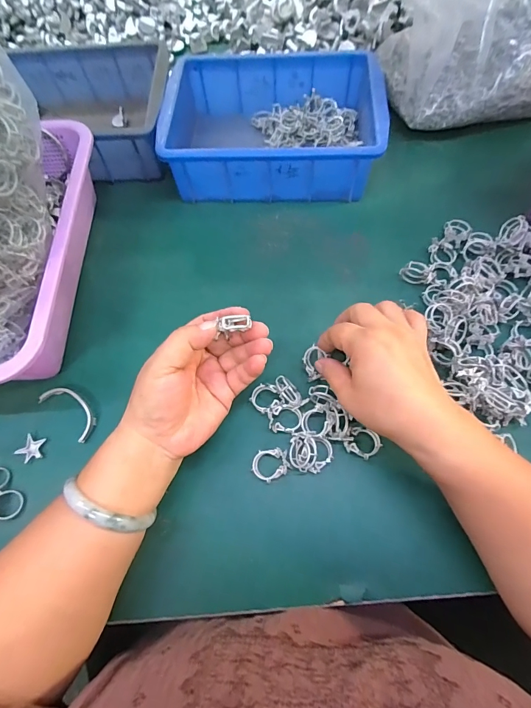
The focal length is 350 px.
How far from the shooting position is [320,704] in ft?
0.562

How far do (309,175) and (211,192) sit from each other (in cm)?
11.4

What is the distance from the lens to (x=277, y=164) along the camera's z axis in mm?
377

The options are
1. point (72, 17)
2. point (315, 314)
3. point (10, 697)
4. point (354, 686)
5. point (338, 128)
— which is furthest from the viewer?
point (72, 17)

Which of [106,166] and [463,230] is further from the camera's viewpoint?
[106,166]

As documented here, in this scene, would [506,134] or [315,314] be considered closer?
[315,314]

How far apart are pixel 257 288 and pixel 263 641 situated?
11.53 inches

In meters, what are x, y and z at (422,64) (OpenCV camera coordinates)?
(0.176, -0.326, 0.396)

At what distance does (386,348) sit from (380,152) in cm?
23.5

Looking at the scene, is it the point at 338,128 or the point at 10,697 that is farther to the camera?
the point at 338,128

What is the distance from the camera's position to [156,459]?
0.248 m

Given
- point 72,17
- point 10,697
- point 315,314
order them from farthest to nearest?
1. point 72,17
2. point 315,314
3. point 10,697

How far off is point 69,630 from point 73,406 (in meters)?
0.173

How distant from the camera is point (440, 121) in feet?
1.382

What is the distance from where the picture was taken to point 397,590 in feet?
0.854

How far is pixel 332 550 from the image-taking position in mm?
269

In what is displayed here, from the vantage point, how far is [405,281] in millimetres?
367

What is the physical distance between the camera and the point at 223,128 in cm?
47.0

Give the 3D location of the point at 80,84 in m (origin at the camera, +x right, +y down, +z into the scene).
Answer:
(-0.255, -0.370, 0.485)

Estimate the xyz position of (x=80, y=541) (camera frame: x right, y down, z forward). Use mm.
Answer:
(-119, 120, 226)

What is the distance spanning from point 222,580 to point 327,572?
0.268 feet

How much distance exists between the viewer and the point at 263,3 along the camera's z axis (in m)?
0.521

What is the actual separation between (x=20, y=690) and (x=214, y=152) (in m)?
0.447
